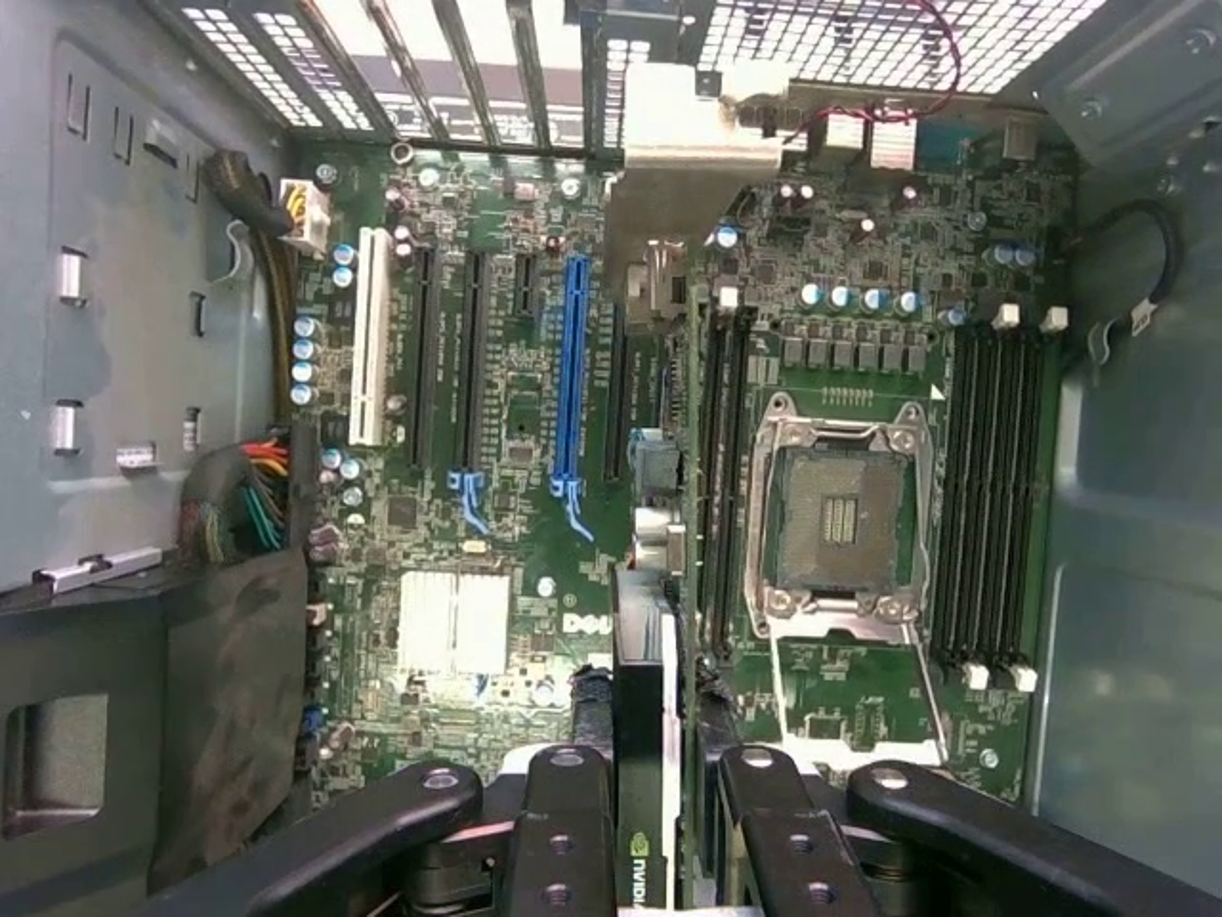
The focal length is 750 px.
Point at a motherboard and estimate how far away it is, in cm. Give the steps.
Location: (482, 392)
Opposite edges: (324, 472), (1049, 468)
Size in pixels = √((1049 - 324)² + (472 - 468)²) = 725 px
True size ≈ 30.4 cm
Distance from the camera = focal length · true size / size in pixels = 750 · 30.4 / 725 = 31.4 cm
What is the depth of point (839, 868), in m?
0.08
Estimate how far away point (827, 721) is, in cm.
32.2
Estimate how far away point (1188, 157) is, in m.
0.25
